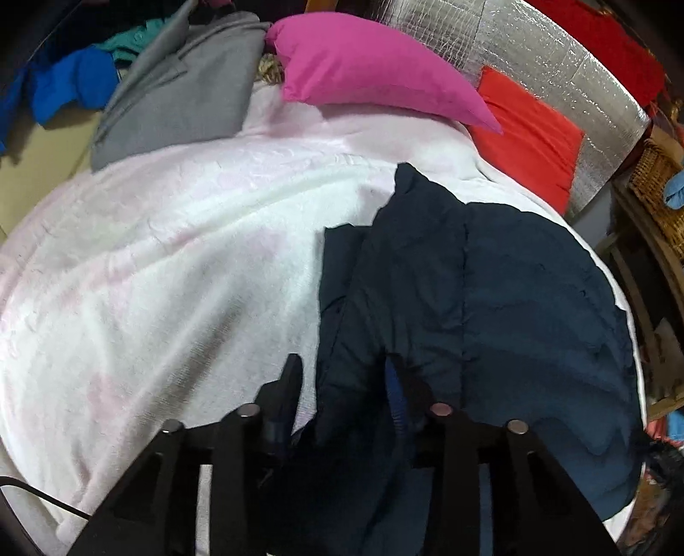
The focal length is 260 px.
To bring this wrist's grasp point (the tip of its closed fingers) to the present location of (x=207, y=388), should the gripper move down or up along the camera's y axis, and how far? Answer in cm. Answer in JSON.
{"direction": "down", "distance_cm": 2.3}

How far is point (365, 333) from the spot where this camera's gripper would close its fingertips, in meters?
0.019

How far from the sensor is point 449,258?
17.0 centimetres

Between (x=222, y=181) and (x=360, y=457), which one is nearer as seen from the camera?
(x=360, y=457)

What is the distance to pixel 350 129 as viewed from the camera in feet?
1.205

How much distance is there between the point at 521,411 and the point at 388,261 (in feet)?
0.397

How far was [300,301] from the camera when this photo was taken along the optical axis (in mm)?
187

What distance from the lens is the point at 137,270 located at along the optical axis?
0.539 ft

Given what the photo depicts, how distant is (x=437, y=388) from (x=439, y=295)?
0.185 ft

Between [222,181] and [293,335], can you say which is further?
[222,181]

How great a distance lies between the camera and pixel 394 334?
13.4 cm

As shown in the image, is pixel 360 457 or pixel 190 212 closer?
pixel 360 457

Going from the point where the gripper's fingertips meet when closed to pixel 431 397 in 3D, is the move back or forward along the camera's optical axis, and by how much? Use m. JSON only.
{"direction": "back", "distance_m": 0.047}

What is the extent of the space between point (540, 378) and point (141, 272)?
295 millimetres

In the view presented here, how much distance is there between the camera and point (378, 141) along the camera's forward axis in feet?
1.228

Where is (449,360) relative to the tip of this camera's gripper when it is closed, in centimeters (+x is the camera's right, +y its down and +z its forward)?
(5.9, 0.2, 0.1)

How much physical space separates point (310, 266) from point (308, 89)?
0.744 feet

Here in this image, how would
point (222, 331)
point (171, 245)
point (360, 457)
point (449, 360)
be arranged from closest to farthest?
point (360, 457)
point (449, 360)
point (222, 331)
point (171, 245)

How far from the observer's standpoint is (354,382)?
0.124m

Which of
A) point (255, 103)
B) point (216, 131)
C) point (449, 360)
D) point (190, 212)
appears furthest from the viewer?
point (255, 103)

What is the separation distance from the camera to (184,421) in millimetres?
122

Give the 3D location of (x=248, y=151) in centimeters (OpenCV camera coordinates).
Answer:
(-12.4, -18.8, 29.5)

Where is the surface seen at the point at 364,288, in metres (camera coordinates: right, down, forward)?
(0.013, -0.003, 0.144)

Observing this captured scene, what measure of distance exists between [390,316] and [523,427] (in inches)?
3.49

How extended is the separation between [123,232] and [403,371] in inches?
10.61

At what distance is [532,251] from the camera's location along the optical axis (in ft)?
0.614

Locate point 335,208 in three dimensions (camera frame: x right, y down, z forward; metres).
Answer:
(-0.006, -0.085, 0.253)
